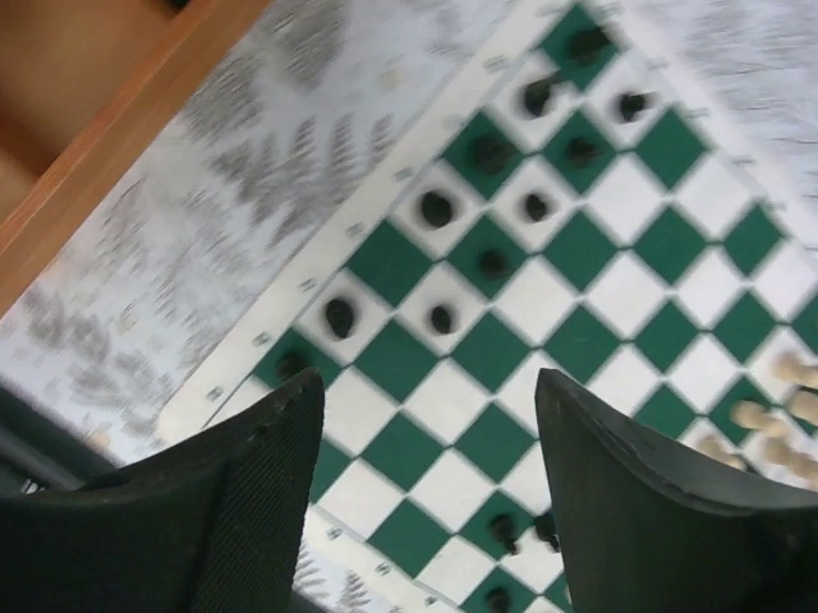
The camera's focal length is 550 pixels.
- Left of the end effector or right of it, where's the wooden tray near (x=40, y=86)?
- left
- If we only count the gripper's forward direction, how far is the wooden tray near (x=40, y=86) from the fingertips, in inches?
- 6.2 in
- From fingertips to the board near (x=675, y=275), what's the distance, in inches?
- 8.6 in
